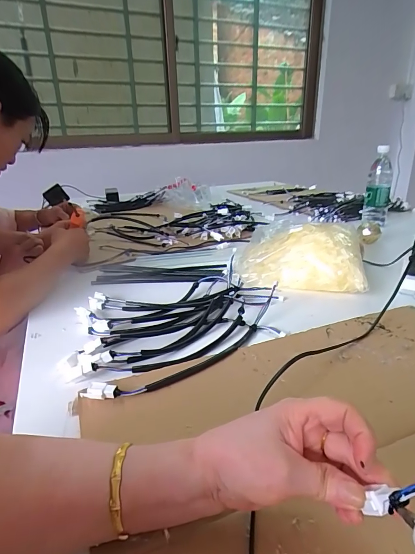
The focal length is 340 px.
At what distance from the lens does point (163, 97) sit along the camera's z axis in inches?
99.38

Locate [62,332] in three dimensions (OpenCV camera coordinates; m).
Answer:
(-0.222, 0.085, 0.525)

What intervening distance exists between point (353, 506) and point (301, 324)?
346mm

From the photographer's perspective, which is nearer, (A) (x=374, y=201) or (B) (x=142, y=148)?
(A) (x=374, y=201)

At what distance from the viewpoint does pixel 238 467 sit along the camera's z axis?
0.719 ft

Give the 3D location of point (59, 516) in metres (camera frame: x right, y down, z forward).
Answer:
(-0.095, 0.154, 0.222)

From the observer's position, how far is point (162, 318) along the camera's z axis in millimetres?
527

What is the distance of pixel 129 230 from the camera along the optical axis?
1028 mm

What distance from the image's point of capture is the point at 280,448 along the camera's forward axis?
0.220 metres

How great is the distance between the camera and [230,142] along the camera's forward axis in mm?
2427

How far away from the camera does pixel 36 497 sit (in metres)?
0.225

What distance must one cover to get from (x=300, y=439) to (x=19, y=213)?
1.246 meters

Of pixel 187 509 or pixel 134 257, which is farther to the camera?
pixel 134 257

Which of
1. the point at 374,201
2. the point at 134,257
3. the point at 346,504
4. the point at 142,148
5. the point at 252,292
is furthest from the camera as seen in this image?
the point at 142,148

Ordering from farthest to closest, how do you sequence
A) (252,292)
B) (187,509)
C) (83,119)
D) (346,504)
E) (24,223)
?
(83,119) → (24,223) → (252,292) → (187,509) → (346,504)

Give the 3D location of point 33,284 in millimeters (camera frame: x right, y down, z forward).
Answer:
(-289, 13, 572)

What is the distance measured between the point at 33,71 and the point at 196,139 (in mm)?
1098

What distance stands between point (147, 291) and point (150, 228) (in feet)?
1.130

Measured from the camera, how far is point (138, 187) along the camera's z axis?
86.78 inches

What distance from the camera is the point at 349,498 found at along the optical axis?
21.1 cm

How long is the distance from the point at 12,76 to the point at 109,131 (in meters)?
1.568

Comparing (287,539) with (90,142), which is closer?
(287,539)

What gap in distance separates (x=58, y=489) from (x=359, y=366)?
1.154ft
